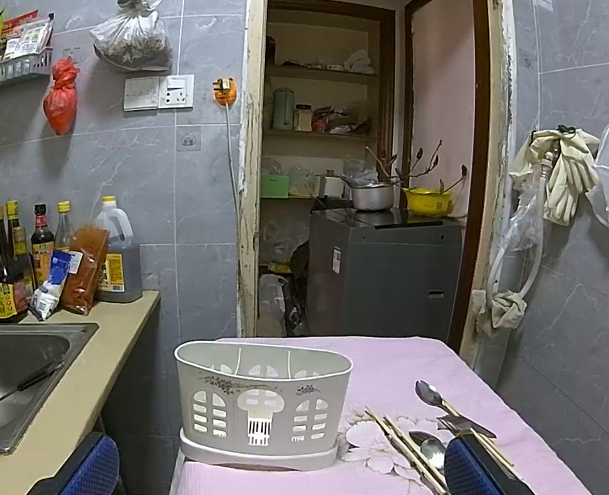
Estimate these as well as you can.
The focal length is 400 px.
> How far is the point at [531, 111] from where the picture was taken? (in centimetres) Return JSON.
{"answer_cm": 104}
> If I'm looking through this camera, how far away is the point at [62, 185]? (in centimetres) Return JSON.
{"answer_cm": 89}
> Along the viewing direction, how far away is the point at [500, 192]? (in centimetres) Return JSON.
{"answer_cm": 109}
